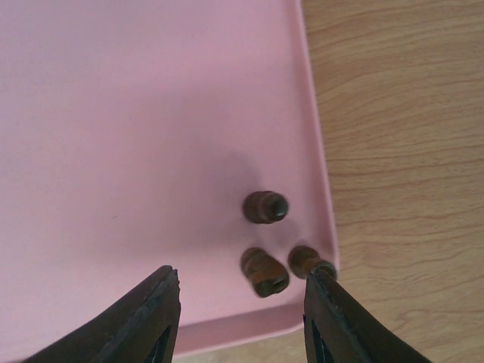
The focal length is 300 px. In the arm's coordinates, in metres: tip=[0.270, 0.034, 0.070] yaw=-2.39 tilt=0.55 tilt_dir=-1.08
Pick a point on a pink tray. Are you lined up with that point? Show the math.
Pink tray: pixel (148, 113)
Where the gripper would land: (228, 255)
Offset right in the image ≈ -0.043 m
Offset up in the image ≈ 0.073 m
Image right, in the arm's axes = (cos(yaw), sin(yaw)) = (cos(-2.39), sin(-2.39)) = (-0.731, -0.683)
Image up, in the arm's axes = (-sin(yaw), cos(yaw)) = (0.683, -0.731)
Move = offset right * image right + offset up * image up = -0.043 * (-0.731, -0.683) + 0.073 * (0.683, -0.731) = (0.081, -0.024) m
Target = tip + move = (0.270, 0.034) + (0.081, -0.024) = (0.351, 0.010) m
Length of the move = sqrt(0.081^2 + (-0.024)^2) = 0.084 m
Lined up (within 0.02 m)? 0.084 >= 0.02, so no
